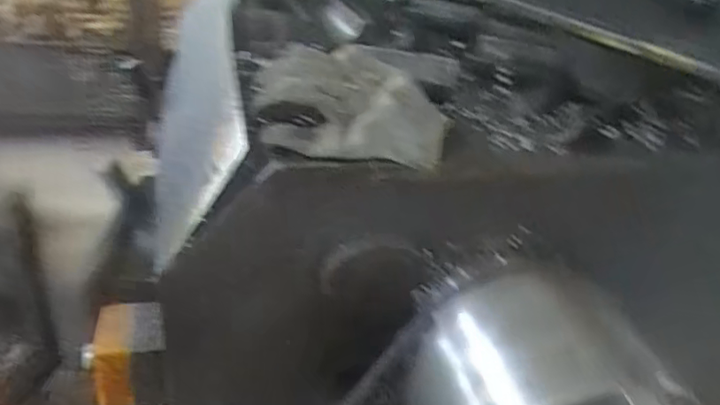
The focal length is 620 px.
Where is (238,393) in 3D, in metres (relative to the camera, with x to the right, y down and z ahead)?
(-0.119, 0.187, 0.609)

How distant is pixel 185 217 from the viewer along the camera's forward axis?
501mm

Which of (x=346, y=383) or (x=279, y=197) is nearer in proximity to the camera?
(x=279, y=197)

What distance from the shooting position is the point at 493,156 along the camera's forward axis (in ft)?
1.704

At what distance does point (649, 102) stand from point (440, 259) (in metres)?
0.296

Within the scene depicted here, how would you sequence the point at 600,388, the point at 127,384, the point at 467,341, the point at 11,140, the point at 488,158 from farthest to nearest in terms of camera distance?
1. the point at 11,140
2. the point at 127,384
3. the point at 488,158
4. the point at 467,341
5. the point at 600,388

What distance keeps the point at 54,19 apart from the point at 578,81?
8.471 ft

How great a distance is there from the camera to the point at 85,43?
2.486 metres

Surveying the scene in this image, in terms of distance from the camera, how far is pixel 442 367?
0.467m

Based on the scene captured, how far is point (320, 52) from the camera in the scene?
52.4 cm

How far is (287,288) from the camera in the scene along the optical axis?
1.812ft

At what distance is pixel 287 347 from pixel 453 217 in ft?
0.663

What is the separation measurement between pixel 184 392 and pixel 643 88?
54.6 cm

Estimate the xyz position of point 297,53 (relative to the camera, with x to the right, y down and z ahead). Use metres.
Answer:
(-0.054, -0.128, 0.534)

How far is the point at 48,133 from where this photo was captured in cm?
237.2

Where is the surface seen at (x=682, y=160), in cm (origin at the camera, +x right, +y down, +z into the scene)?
(30.2, -3.9, 58.1)

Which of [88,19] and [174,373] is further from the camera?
[88,19]

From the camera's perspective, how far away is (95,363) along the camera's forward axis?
0.581 metres

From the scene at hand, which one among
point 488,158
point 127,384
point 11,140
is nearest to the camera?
point 488,158

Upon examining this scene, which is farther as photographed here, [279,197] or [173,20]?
[173,20]

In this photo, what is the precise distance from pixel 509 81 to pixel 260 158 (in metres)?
0.290

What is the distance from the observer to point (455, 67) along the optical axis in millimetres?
621

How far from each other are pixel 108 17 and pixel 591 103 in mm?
2462
